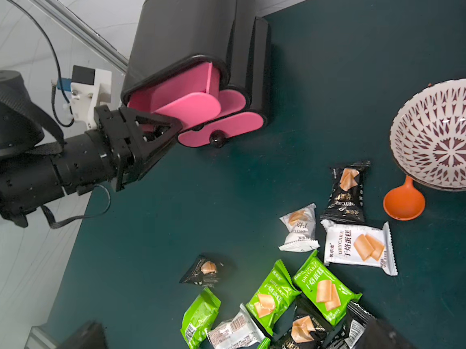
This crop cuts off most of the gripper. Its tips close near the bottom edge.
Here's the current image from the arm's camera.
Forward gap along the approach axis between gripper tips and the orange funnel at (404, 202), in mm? 224 mm.
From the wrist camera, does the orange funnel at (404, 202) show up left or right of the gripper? Right.
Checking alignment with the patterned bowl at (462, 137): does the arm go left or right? Right.
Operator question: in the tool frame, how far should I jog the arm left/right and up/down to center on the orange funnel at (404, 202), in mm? Right by 211 mm / down by 75 mm.
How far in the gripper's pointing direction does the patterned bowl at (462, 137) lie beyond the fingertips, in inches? 9 in.
